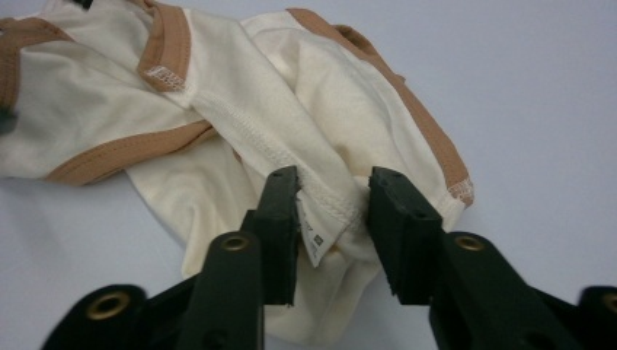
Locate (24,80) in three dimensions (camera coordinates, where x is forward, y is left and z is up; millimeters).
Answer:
(133, 120, 40)

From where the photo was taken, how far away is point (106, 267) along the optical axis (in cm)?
13.3

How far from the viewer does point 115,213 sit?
144 millimetres

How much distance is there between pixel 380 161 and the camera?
0.370ft

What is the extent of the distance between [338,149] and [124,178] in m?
0.10

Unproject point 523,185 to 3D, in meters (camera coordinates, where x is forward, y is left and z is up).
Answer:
(0.165, -0.113, -0.006)

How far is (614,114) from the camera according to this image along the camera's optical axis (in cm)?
19.1

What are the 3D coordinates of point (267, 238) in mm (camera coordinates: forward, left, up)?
(73, 9, -15)

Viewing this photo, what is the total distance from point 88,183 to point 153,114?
0.149 ft

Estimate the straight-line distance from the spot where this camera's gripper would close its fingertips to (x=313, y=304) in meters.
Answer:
0.04

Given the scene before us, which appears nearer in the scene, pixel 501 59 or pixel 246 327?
pixel 246 327

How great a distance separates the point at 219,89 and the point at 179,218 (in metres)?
0.06

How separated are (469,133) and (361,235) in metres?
0.12

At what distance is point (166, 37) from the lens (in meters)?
0.15

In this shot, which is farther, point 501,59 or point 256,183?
point 501,59

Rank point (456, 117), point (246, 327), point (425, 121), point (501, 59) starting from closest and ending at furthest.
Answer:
point (246, 327), point (425, 121), point (456, 117), point (501, 59)

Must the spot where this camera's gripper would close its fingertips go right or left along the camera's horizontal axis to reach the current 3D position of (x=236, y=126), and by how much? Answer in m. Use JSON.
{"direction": "left", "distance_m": 0.036}

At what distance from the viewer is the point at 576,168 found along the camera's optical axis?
0.17m

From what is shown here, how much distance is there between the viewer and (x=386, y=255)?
82 millimetres

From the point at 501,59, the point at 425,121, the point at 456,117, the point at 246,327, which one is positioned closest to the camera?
the point at 246,327

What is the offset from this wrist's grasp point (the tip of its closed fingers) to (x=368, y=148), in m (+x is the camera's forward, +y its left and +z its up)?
(0.001, -0.013, 0.016)

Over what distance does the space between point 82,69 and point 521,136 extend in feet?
0.76

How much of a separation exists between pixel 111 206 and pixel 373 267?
0.395 feet

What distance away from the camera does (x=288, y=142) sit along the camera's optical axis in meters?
0.11

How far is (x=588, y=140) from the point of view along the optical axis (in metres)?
0.18

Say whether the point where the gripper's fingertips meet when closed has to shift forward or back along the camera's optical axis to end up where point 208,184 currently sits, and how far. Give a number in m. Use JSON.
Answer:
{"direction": "forward", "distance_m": 0.025}

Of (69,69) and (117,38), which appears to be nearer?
(69,69)
